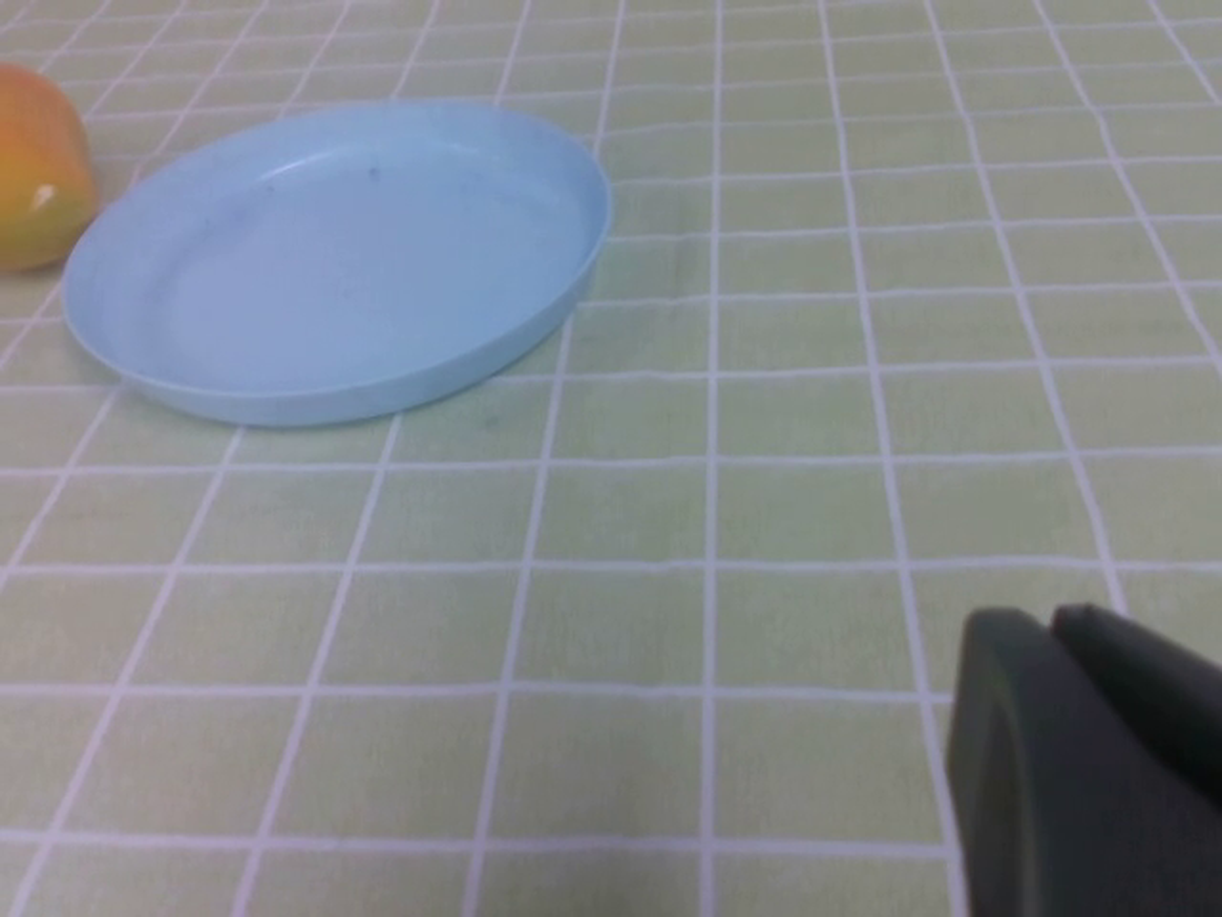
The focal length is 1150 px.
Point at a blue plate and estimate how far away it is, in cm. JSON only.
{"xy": [344, 258], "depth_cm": 44.0}
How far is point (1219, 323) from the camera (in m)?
0.368
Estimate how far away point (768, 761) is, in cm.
26.4
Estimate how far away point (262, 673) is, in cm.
29.5
